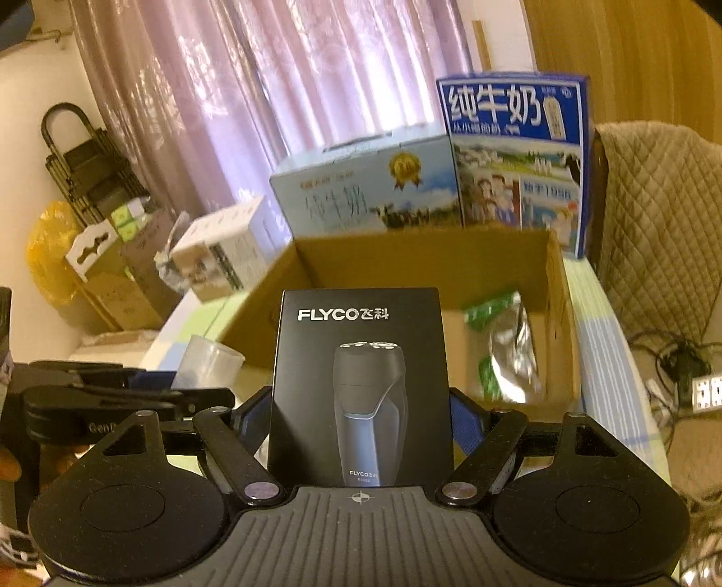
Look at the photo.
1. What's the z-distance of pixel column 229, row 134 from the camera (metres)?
1.335
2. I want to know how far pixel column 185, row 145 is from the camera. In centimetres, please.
138.3
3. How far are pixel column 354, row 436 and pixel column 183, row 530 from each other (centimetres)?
8.0
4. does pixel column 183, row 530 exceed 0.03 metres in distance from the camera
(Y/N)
Y
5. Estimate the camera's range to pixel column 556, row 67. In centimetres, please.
36.8
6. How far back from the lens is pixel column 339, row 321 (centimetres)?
14.1
